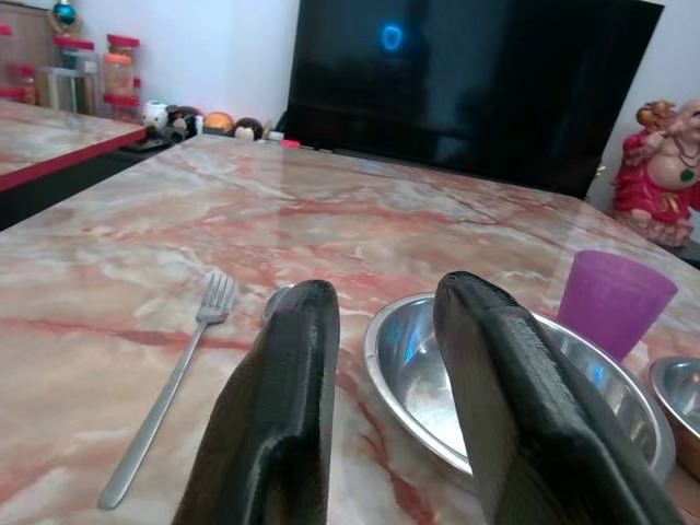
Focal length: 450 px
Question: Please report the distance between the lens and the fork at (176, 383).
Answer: 261 mm.

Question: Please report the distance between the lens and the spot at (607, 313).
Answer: 319 mm.

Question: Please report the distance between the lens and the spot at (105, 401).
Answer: 241 mm.

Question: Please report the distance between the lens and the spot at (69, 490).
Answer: 194 mm.

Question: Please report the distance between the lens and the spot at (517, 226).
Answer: 683 mm.

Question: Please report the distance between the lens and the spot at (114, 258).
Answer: 385 mm.

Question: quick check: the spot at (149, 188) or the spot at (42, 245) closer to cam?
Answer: The spot at (42, 245).

